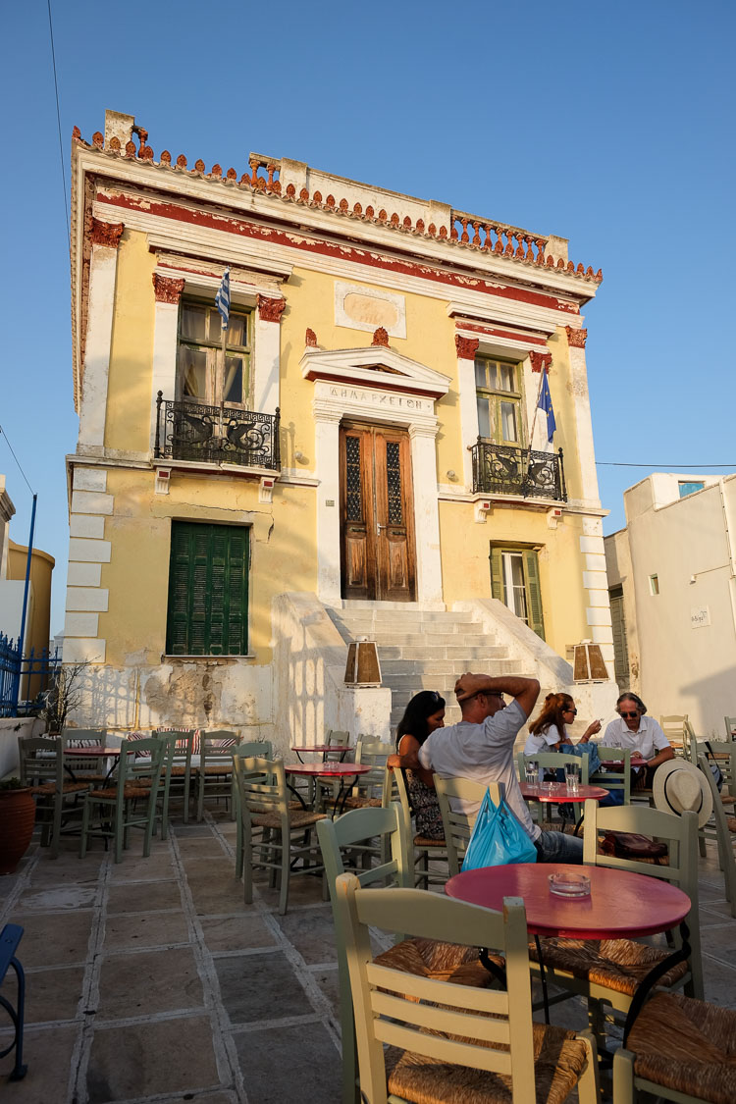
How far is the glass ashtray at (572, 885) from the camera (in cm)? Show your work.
Edges: (548, 885), (590, 885)
Physical span ≈ 13.5 cm
Span in pixels = 590 - 548 = 42 px
Focal length ≈ 690 px
Depth = focal length * physical span / span in pixels = 690 * 13.5 / 42 = 221.8 cm
